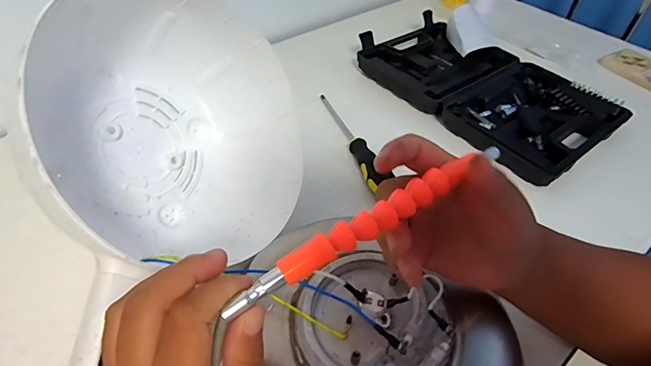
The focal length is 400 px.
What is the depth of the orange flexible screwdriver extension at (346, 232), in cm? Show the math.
Edge pixels: (225, 306), (470, 164)
Real size: about 14.7 cm
Apparent size = sqrt((470 - 225)^2 + (306 - 164)^2) = 283 px
Distance = focal length * real size / apparent size = 400 * 14.7 / 283 = 20.8 cm
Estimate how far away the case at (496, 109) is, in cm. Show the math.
Edge pixels: (359, 33), (591, 149)
Real size: about 38.2 cm
Apparent size = sqrt((591 - 359)^2 + (149 - 33)^2) = 259 px
Distance = focal length * real size / apparent size = 400 * 38.2 / 259 = 59.0 cm
